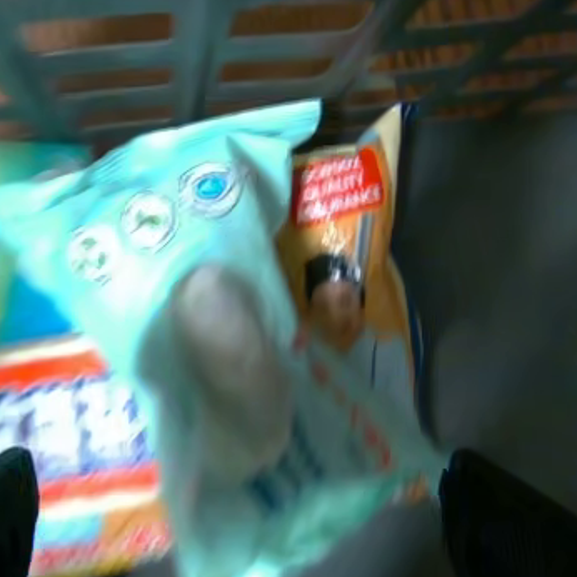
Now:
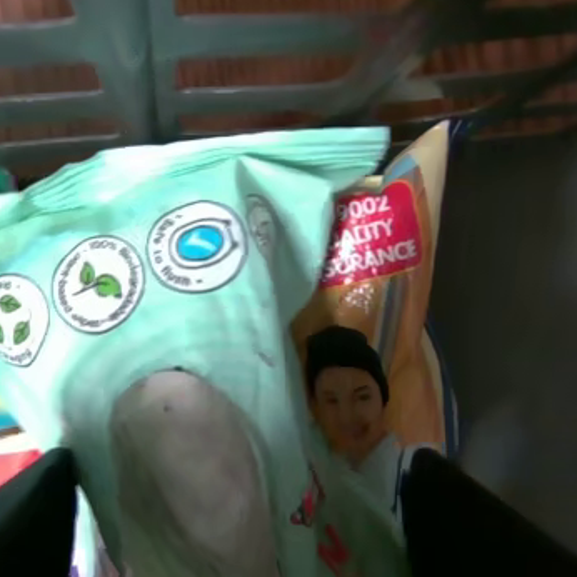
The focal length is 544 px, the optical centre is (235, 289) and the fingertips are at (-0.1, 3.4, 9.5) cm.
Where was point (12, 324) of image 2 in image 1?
[93, 256]
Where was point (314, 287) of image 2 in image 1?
[287, 211]
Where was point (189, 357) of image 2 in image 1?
[211, 259]
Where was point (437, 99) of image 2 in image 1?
[391, 88]
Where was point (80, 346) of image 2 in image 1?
[141, 263]
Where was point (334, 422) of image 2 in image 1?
[327, 322]
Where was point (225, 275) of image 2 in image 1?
[229, 206]
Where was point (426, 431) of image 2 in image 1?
[394, 329]
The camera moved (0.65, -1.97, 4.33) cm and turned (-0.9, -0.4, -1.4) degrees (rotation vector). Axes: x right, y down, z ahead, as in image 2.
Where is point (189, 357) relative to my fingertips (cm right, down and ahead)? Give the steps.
In image 1: (211, 259)
Lens distortion: small
Corrected for the turn = (211, 259) rotated by (0.9, 0.4, 1.4) degrees = (216, 250)
Parallax in y = 250 - 357 = -107 px
Pixels from centre = 250 - 289 = -39 px
Depth = (focal length × move down - pixels from centre × move ahead) / parallax = (544 × (-1.97) - (-39) × 4.33) / (-107) = (-1071.68 - (-168.87)) / (-107) = -902.81 / (-107) = 8.4 cm
Right of the camera = (x - centre x) × depth / focal length = (189 - 235) × 8.4 / 544 = -0.7 cm
Down from the camera = (y - centre y) × depth / focal length = (357 - 289) × 8.4 / 544 = 1.1 cm
From the fingertips = (right, down, depth) - fingertips = (-0.7, 1.1, 8.4) - (-0.1, 3.4, 9.5) = (-0.6, -2.3, -1.1) cm
Between the fingers? no
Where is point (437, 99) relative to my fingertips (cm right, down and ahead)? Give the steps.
In image 1: (391, 88)
Lens distortion: small
Corrected for the turn = (391, 88) rotated by (0.9, 0.4, 1.4) degrees = (401, 82)
Parallax in x = 401 - 437 = -36 px
Pixels from centre = 401 - 235 = 166 px
Depth = (focal length × move right - pixels from centre × move ahead) / parallax = (544 × 0.65 - 166 × 4.33) / (-36) = (353.6 - 718.78) / (-36) = -365.18 / (-36) = 10.1 cm
Right of the camera = (x - centre x) × depth / focal length = (437 - 235) × 10.1 / 544 = 3.8 cm
Down from the camera = (y - centre y) × depth / focal length = (99 - 289) × 10.1 / 544 = -3.5 cm
From the fingertips = (right, down, depth) - fingertips = (3.8, -3.5, 10.1) - (-0.1, 3.4, 9.5) = (3.9, -6.9, 0.6) cm
Between the fingers? no
